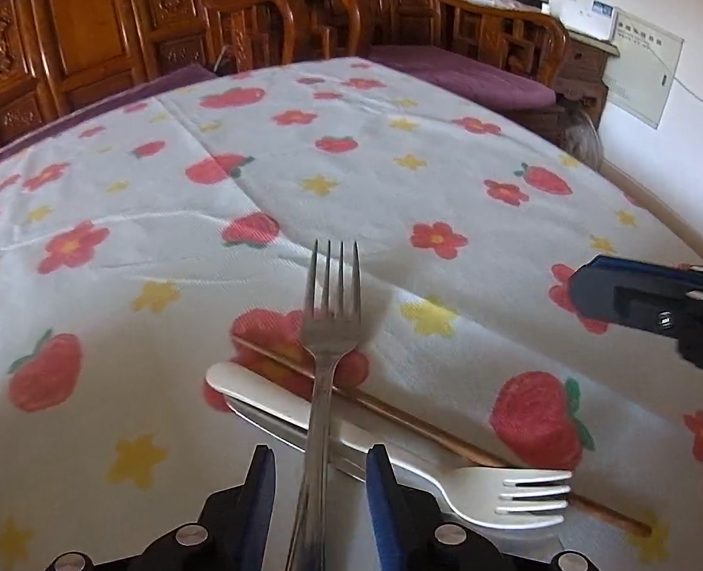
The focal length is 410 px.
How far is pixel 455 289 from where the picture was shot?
215 millimetres

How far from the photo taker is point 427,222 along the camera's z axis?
0.259 metres

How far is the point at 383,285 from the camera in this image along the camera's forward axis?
8.43 inches

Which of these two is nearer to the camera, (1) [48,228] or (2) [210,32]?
(1) [48,228]

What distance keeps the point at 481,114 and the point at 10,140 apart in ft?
3.763

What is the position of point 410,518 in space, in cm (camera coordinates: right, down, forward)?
(1.4, 5.2, 8.1)

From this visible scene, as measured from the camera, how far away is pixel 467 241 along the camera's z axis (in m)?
0.247

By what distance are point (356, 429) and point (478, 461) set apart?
0.050 metres

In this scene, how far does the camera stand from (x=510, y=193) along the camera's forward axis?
11.70 inches

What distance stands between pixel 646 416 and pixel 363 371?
150 millimetres

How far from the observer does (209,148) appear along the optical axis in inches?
13.15

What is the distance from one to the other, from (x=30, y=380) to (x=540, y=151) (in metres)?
0.456

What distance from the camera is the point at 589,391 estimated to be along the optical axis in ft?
0.563

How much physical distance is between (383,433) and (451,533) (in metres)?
0.079

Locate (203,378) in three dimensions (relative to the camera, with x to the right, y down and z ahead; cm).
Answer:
(-6.5, 3.9, 16.7)

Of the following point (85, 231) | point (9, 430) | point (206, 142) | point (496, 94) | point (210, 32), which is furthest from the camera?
point (210, 32)

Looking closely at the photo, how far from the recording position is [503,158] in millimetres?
347

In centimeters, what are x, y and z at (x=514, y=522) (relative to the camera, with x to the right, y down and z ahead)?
(6.1, 8.3, 12.2)

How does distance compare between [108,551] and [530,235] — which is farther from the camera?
[530,235]

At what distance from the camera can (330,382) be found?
0.159 metres

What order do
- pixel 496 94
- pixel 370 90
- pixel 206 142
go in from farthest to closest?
pixel 496 94
pixel 370 90
pixel 206 142

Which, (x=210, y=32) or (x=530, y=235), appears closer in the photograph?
(x=530, y=235)
